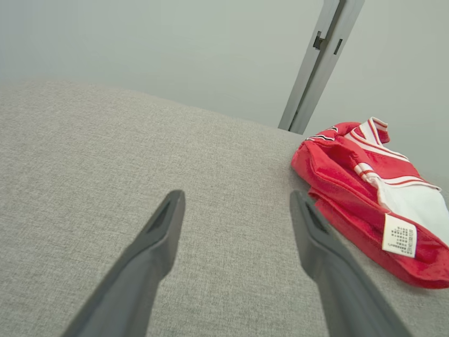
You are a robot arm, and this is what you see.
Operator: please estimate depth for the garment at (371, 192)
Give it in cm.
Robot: The depth is 25.3 cm.
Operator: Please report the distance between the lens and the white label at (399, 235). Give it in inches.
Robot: The camera is 8.4 in from the white label at (399, 235).
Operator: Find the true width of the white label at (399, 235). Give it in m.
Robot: About 0.028 m, judging by the image.
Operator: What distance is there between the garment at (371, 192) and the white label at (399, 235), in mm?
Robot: About 53 mm apart.
